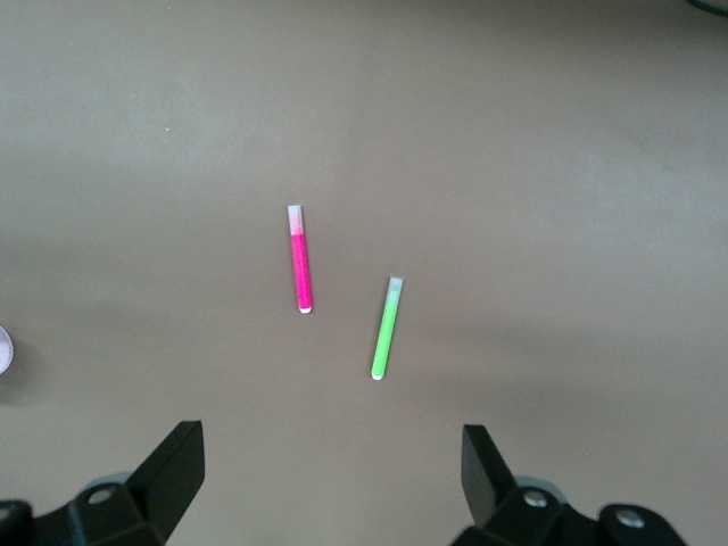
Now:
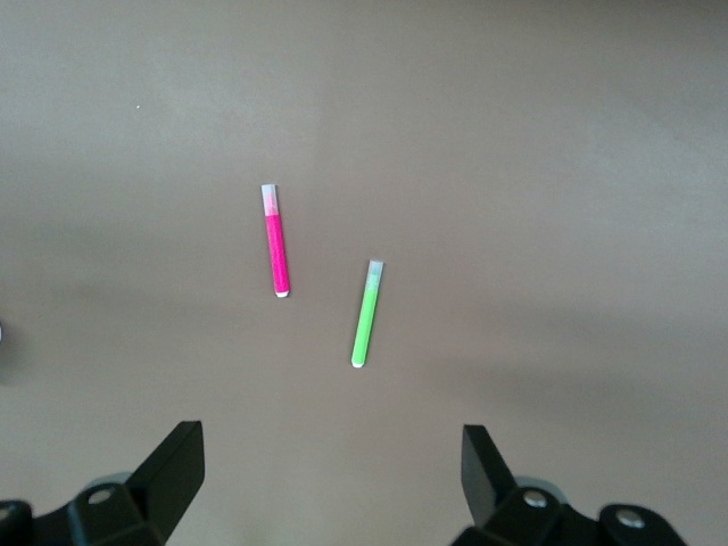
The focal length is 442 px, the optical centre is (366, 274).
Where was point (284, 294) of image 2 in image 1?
[308, 310]
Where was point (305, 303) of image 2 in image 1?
[327, 318]
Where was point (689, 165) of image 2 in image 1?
[676, 192]
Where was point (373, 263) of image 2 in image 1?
[394, 280]
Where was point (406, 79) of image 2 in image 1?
[426, 110]
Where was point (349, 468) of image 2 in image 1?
[367, 478]
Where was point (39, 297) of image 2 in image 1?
[55, 315]
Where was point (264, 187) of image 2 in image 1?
[290, 207]
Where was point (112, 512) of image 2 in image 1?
on the gripper
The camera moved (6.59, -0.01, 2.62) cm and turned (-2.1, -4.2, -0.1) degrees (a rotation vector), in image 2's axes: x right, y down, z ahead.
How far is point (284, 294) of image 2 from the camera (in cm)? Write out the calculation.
In image 1: (308, 310)
Lens distortion: small
With the camera's turn undone = (308, 310) rotated by (2.1, 4.2, 0.1) degrees = (341, 293)
Parallax in x = 341 - 284 = 57 px
Pixels from centre = 341 - 366 = -25 px
Depth = (focal length * move right - pixels from centre * move ahead) / parallax = (442 * 6.59 - (-25) * 2.62) / 57 = (2912.78 - (-65.5)) / 57 = 2978.28 / 57 = 52.3 cm
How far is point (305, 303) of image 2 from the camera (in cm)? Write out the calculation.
In image 1: (327, 318)
Lens distortion: small
With the camera's turn undone = (327, 318) rotated by (2.1, 4.2, 0.1) degrees = (360, 302)
Parallax in x = 360 - 305 = 55 px
Pixels from centre = 360 - 366 = -6 px
Depth = (focal length * move right - pixels from centre * move ahead) / parallax = (442 * 6.59 - (-6) * 2.62) / 55 = (2912.78 - (-15.72)) / 55 = 2928.5 / 55 = 53.2 cm
